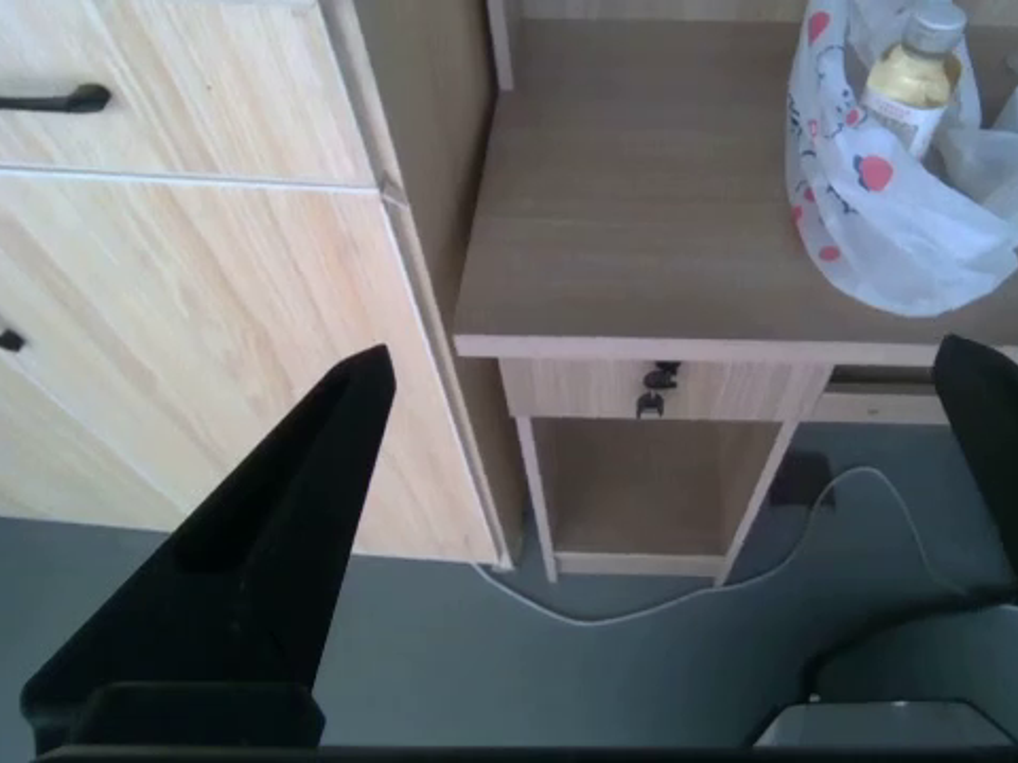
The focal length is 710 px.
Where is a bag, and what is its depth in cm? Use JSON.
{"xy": [908, 242], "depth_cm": 51.7}
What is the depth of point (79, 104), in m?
0.429
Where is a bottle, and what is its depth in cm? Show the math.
Position in the image: (915, 77)
Endpoints: (884, 57), (953, 88)
Apparent size = sqrt((953 - 884)**2 + (88 - 57)**2) = 76 px
Physical size ~ 5.6 cm
Distance from the camera = focal length * physical size / apparent size = 710 * 5.6 / 76 = 52.3 cm
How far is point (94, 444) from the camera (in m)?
0.858
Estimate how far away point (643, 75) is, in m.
0.756
